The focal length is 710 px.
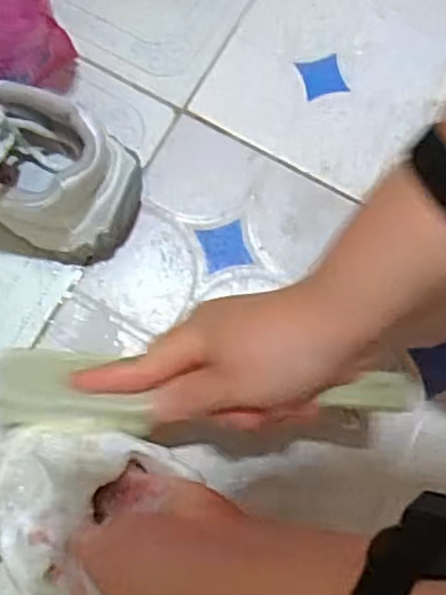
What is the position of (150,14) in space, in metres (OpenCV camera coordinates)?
(-0.054, -0.210, 0.504)

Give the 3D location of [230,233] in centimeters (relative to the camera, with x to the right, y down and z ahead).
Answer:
(0.4, -4.4, 47.8)

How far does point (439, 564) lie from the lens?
0.273 metres

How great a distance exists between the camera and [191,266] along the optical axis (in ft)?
1.548

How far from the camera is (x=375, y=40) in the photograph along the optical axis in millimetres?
521

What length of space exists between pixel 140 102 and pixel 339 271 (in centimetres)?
22.9

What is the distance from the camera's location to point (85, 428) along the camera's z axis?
0.396 metres

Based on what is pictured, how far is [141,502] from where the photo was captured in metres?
0.382

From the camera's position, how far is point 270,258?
47.7 cm

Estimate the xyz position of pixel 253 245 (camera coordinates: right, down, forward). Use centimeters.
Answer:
(1.9, -3.6, 47.7)

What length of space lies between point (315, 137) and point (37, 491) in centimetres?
29.2

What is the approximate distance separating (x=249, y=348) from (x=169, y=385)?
0.057 meters

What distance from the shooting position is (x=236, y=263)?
0.474 m

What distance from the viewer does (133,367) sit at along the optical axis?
388 millimetres

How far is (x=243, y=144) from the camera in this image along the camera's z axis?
0.492 metres

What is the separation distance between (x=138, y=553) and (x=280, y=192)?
0.251m

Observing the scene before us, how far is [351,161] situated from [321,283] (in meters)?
0.187

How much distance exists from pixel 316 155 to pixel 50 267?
198mm
